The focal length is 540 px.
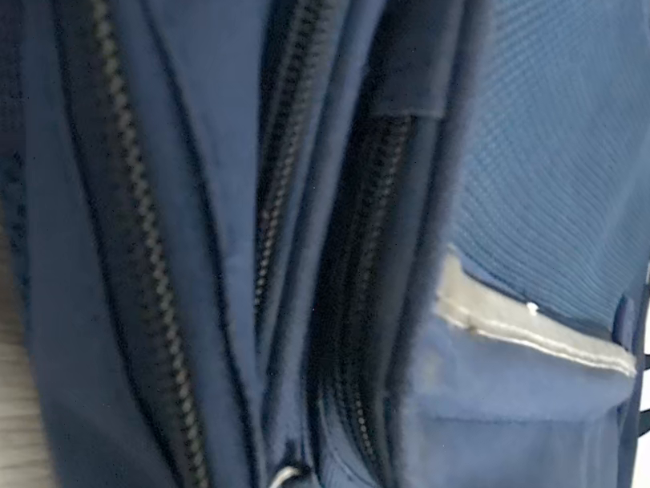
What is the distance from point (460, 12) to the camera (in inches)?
3.23

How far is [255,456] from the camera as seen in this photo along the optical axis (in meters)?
0.077

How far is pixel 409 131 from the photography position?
83 mm

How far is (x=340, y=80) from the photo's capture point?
0.076 m

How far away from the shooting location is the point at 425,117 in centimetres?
8.3

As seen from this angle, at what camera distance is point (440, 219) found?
0.281 feet
